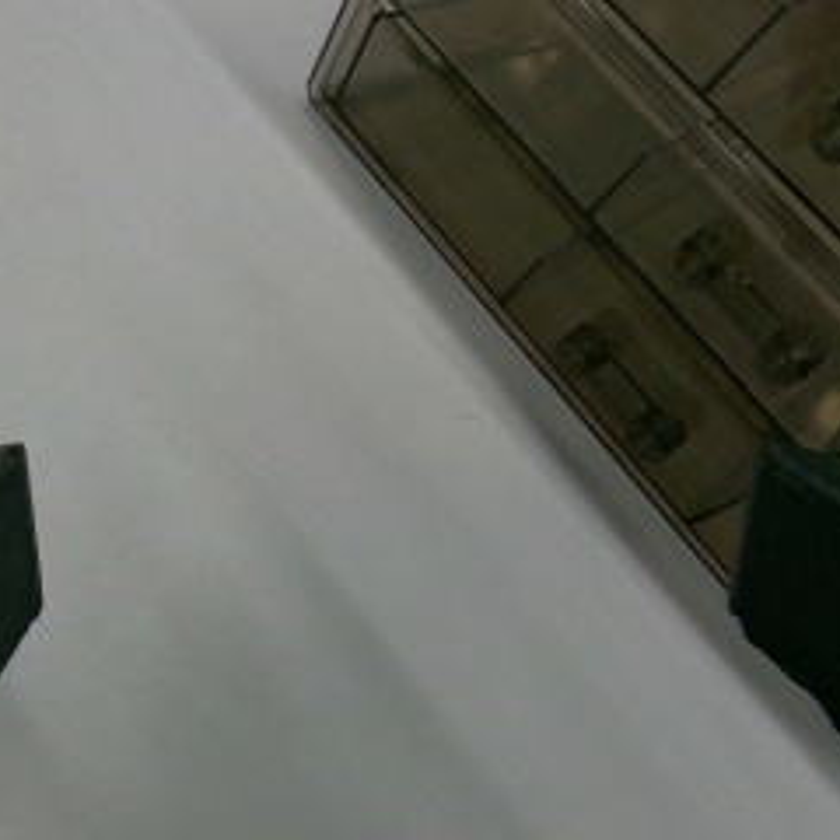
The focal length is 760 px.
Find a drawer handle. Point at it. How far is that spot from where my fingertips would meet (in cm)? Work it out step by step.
Where the fingertips would meet: at (377, 463), depth ≈ 11.2 cm
Drawer handle: at (789, 341), depth ≈ 14.4 cm
Forward = object depth - fingertip depth = 14.4 - 11.2 = 3.2 cm
Right of the fingertips ≈ 8.1 cm
Down from the fingertips ≈ -2.1 cm
Straight-line distance = sqrt(forward^2 + right^2 + down^2) = sqrt(3.2^2 + 8.1^2 + (-2.1)^2) = 9.0 cm
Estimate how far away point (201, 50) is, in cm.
20.7
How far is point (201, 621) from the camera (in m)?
0.136
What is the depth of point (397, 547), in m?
0.157
